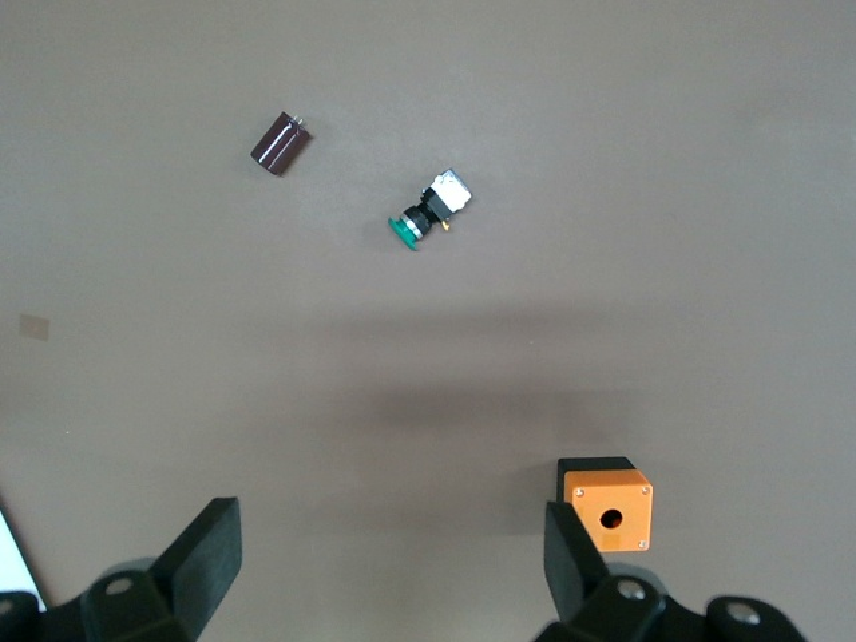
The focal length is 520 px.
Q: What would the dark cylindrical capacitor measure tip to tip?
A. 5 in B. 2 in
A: B
